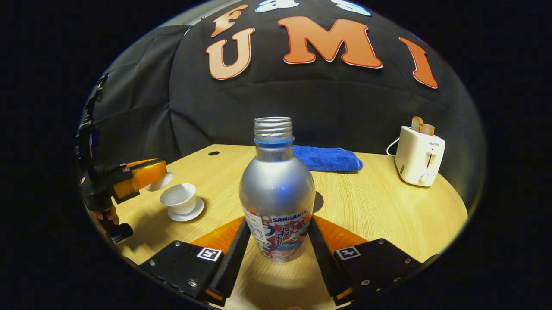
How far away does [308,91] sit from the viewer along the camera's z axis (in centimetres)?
34.9

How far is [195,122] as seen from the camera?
56.7 cm

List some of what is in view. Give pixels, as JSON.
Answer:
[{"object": "teacup", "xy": [178, 199]}, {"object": "water bottle", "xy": [276, 189]}]

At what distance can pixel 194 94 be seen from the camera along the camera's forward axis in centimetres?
49.7

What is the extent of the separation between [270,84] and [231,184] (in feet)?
1.156

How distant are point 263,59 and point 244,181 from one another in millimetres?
459

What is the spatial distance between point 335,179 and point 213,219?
243 mm

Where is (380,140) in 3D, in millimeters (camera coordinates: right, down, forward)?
(315, -63, 334)

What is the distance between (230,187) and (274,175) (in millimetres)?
212

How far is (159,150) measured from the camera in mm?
583

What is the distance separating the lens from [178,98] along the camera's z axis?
496 mm

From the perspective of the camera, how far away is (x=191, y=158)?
1.530 feet

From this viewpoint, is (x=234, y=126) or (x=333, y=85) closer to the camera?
(x=333, y=85)

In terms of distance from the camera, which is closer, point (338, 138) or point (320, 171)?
point (320, 171)

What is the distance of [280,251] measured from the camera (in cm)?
10.0

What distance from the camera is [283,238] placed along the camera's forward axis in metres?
0.091

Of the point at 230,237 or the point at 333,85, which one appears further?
the point at 333,85

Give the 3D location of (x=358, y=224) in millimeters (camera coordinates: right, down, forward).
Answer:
(115, 106, 150)
